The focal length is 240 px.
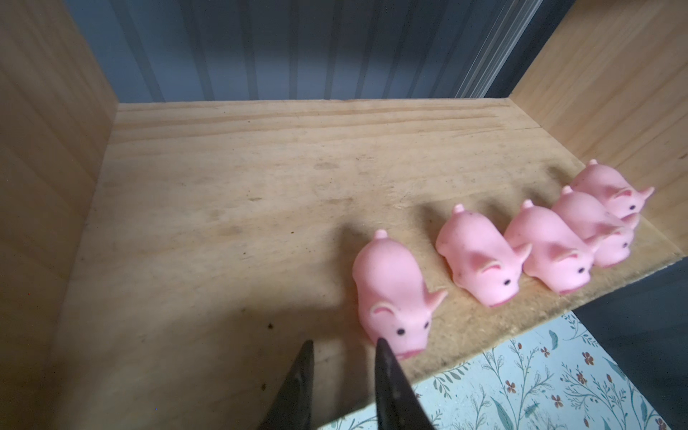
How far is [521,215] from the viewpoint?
0.144 meters

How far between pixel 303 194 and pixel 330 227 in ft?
0.087

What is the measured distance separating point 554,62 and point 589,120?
6.5cm

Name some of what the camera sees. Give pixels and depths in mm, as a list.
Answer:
- end pink plastic pig (394, 294): 96 mm

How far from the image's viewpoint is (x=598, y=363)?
1.143ft

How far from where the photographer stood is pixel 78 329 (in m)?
0.092

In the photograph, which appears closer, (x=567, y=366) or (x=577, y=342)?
(x=567, y=366)

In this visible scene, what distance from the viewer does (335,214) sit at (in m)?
0.143

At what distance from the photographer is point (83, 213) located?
0.114 metres

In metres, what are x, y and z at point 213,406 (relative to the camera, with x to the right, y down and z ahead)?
(-0.047, 0.064, 0.087)

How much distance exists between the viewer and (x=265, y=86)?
339mm

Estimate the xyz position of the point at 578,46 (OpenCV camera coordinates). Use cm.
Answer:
(21.3, -14.4, 22.0)

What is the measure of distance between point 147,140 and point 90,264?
0.254 feet

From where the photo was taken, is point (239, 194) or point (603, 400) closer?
point (239, 194)

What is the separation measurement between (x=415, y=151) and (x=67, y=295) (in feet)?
0.680

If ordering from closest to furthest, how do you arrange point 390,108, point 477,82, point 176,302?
point 176,302 < point 390,108 < point 477,82

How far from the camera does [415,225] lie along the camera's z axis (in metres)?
0.150

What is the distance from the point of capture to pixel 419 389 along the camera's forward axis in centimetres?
29.1
